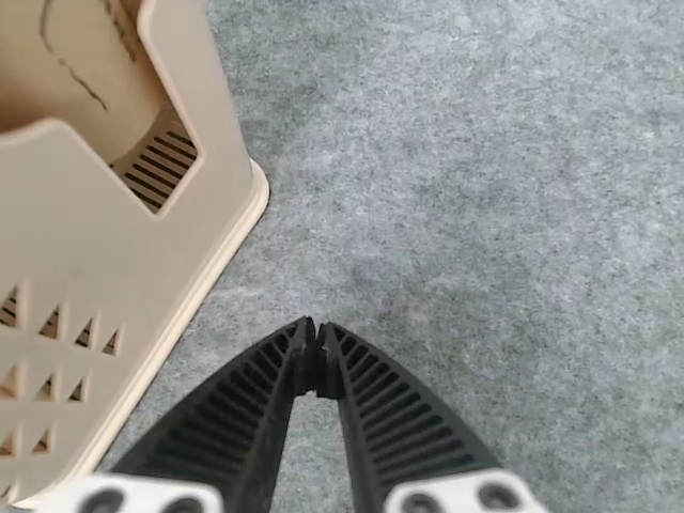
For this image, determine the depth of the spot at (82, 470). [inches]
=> 6.1
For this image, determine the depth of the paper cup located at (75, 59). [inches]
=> 3.4
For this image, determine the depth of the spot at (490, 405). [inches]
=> 6.6
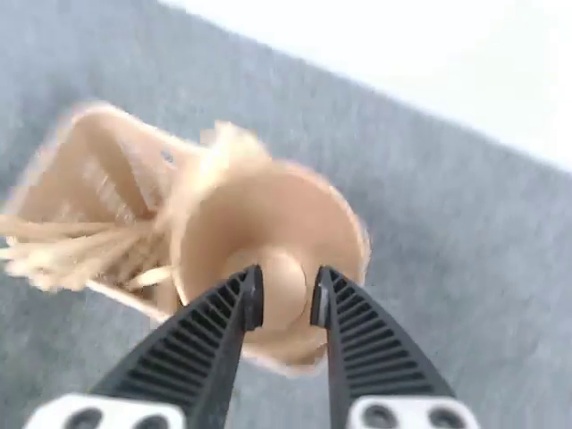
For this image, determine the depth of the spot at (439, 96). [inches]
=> 15.0
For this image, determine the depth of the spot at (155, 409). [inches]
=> 2.8
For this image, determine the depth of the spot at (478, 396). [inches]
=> 13.0
